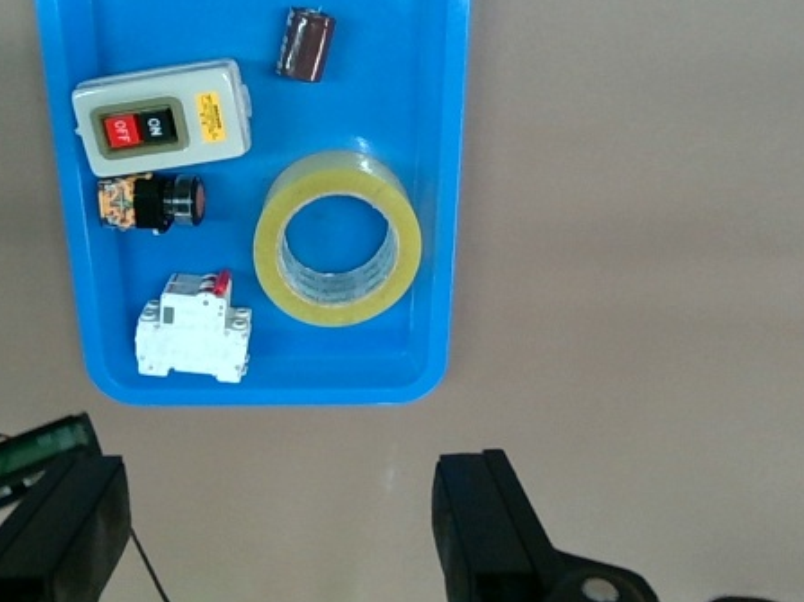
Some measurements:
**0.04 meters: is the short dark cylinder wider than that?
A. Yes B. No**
B

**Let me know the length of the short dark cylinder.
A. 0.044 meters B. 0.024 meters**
A

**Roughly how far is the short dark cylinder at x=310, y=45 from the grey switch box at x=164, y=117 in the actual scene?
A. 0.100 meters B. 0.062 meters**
A

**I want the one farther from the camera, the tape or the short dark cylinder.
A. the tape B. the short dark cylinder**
A

